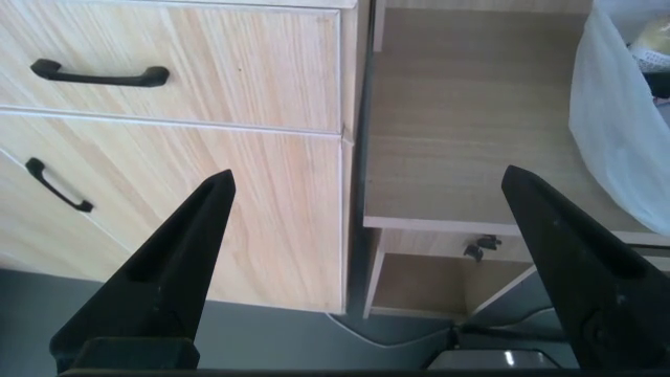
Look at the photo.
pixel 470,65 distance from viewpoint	60.0 cm
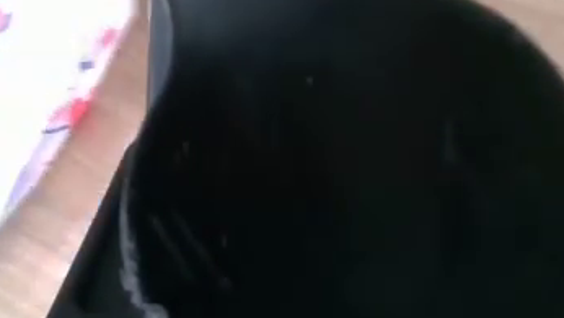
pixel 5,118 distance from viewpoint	33.0 cm
